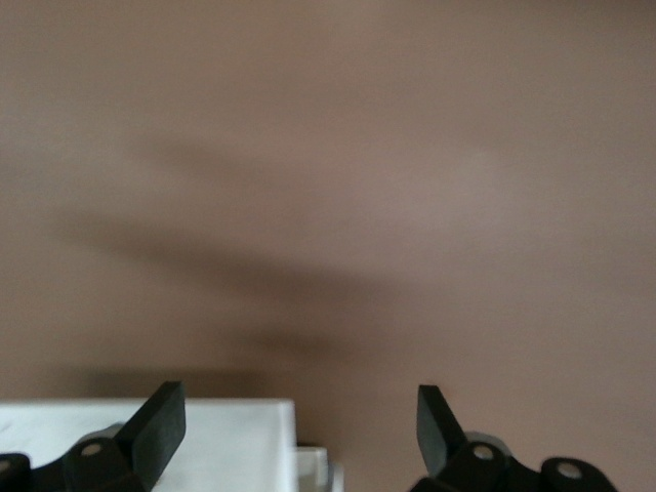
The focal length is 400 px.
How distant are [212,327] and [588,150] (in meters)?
0.427

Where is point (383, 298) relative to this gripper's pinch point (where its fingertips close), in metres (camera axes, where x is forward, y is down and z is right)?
(0.248, -0.007, 0.066)

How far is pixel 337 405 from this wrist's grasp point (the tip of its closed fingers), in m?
0.279

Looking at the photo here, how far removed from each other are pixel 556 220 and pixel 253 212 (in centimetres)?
30.8

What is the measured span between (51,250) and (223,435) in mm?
328

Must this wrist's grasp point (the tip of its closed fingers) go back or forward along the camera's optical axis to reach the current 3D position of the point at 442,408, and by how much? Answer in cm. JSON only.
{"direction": "back", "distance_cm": 3.6}

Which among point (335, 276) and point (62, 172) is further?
point (62, 172)

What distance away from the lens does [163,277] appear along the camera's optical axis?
0.437 m

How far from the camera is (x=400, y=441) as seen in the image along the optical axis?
1.360 feet

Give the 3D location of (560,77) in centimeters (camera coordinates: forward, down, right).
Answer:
(38.7, -16.8, 22.6)

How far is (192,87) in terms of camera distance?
42.8cm

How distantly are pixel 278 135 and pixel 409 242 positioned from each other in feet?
0.581

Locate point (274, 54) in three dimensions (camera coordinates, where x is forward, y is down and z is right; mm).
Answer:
(417, -204, -60)

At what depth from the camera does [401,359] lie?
41.2cm

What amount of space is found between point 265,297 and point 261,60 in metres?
0.252

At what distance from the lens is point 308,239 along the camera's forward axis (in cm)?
41.8

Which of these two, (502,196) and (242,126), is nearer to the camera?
(502,196)

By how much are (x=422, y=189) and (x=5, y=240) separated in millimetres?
477

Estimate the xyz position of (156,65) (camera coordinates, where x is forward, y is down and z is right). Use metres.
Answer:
(0.432, -0.200, -0.191)

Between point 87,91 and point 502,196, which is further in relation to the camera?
point 87,91

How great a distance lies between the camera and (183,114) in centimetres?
43.0

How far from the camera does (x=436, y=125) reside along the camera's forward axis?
0.401 m

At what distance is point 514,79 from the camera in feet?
1.286

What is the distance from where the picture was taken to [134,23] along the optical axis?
434 millimetres

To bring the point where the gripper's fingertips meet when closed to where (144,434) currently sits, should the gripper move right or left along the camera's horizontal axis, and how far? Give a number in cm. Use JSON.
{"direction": "left", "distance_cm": 4.5}
